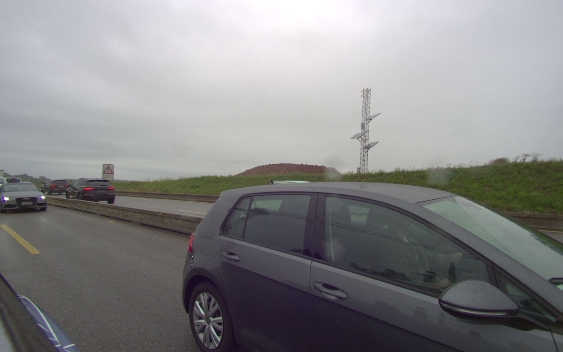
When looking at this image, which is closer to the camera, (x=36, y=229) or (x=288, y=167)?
(x=36, y=229)

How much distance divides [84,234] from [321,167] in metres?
38.5

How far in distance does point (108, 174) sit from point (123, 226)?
31.8 meters

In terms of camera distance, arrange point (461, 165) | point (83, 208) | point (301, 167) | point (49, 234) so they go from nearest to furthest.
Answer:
point (49, 234) → point (83, 208) → point (461, 165) → point (301, 167)

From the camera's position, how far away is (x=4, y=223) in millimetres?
10312

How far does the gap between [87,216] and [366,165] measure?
28.2 meters

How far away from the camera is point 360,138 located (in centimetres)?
3411

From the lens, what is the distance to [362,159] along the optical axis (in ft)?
112

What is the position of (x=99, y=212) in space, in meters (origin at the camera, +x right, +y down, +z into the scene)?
(-7.70, 1.58, 12.71)

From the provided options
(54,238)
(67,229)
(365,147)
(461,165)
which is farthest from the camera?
(365,147)

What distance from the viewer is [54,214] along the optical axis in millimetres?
13324

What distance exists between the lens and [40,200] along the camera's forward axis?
1501 centimetres

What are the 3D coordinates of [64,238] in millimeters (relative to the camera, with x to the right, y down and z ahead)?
(-5516, 1608, 7579)

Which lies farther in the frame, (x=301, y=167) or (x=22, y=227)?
(x=301, y=167)

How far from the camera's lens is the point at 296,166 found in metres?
43.2

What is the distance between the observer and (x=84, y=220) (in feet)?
36.5

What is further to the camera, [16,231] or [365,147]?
[365,147]

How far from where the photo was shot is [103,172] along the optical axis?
1435 inches

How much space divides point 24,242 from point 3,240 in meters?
0.72

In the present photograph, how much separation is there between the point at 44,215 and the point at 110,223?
17.6ft

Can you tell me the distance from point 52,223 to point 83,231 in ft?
10.2

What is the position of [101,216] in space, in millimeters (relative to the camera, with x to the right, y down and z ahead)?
(-7520, 1713, 12528)

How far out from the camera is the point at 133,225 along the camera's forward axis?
991 centimetres
